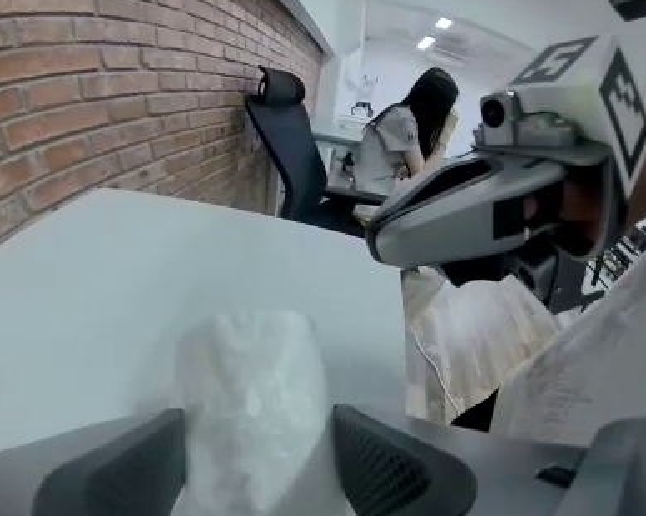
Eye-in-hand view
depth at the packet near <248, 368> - 91 mm.
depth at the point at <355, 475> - 71 mm.
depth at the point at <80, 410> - 107 mm.
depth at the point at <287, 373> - 95 mm.
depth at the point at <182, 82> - 597 mm.
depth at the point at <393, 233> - 131 mm.
